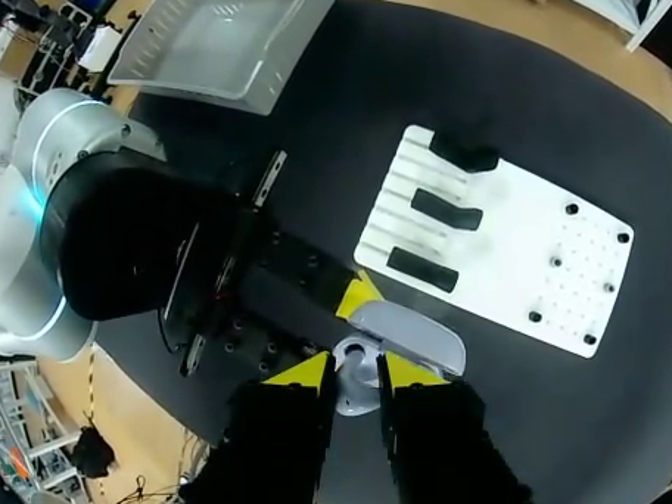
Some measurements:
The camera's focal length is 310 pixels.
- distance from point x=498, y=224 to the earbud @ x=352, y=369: 23.4 centimetres
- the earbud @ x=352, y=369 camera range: 11.9 centimetres
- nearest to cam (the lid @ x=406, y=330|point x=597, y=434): the lid @ x=406, y=330
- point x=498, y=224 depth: 27.9 centimetres
